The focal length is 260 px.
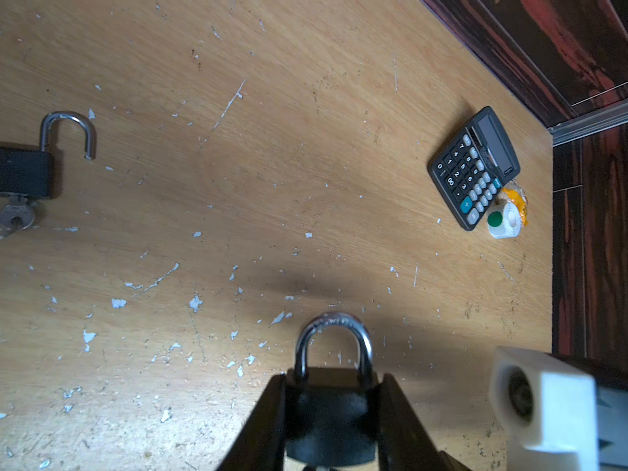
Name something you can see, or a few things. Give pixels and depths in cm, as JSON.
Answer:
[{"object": "shut padlock", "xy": [331, 416], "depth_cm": 7.5}, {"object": "table", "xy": [309, 163], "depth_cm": 28.5}]

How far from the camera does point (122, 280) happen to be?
20.4cm

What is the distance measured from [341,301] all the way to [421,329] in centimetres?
12.8

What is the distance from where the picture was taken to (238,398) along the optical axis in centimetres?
22.8

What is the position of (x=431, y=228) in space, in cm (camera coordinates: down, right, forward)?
(-0.9, 16.6, 36.0)

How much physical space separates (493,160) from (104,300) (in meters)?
0.499

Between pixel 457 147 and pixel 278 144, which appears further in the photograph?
pixel 457 147

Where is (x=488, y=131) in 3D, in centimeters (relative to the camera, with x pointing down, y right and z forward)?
(-14.7, 26.6, 38.7)

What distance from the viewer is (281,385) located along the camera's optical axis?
0.083 meters

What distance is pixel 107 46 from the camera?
21.7 cm

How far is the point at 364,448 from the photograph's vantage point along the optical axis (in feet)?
0.260

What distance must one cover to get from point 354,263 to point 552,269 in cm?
54.0

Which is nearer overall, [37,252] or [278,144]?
[37,252]

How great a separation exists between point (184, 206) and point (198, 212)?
0.011 m

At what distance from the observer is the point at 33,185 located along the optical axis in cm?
18.2

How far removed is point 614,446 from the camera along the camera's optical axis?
0.087m

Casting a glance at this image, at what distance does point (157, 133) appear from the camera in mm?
225

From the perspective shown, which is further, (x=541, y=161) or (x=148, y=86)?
(x=541, y=161)
